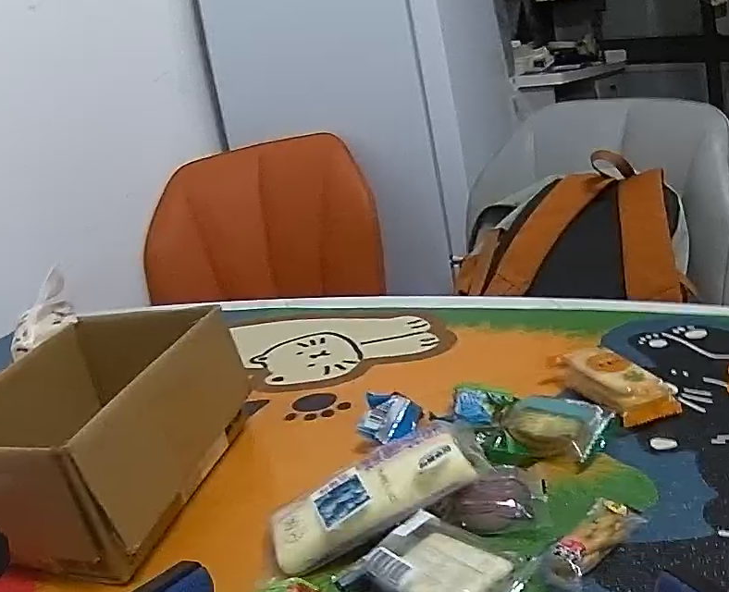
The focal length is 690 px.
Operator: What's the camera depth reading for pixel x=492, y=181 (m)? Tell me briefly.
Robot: Somewhere near 1.12 metres.
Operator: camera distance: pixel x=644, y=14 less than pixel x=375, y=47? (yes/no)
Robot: No
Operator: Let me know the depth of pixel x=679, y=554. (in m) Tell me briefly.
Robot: It's about 0.30 metres away.
